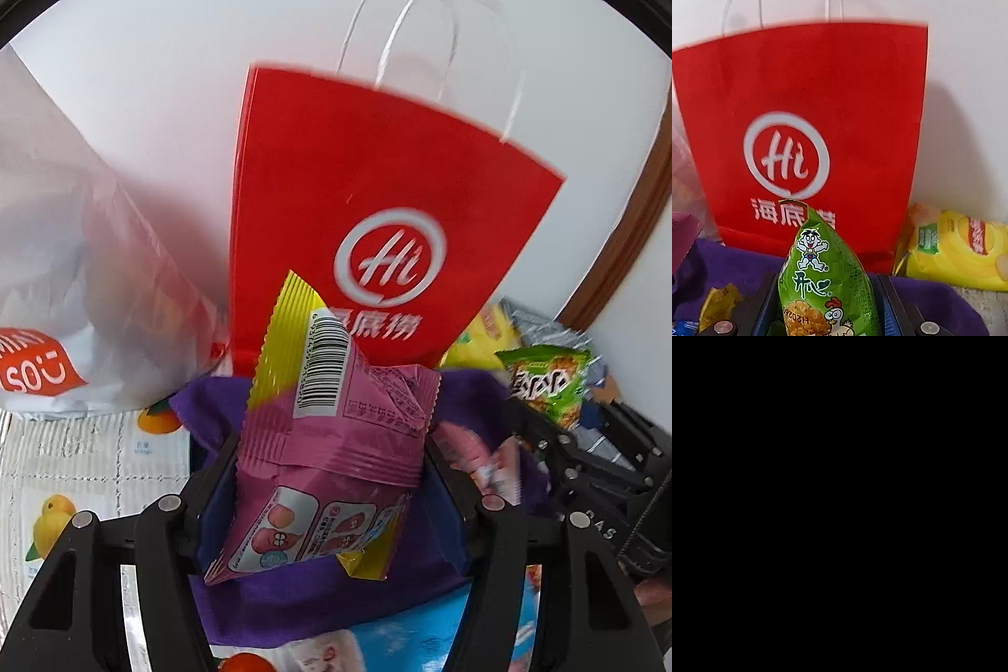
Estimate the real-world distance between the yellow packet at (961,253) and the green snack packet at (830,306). ~24.2 centimetres
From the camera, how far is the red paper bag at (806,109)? It's 19.1 centimetres away.
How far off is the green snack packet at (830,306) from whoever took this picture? 7.6 centimetres.
